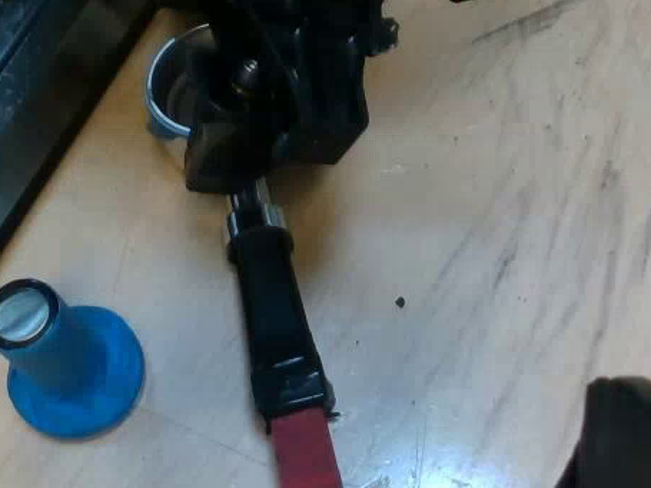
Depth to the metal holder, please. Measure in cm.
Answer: The depth is 30.9 cm.
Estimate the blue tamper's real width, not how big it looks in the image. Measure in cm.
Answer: I'd estimate 4.8 cm.
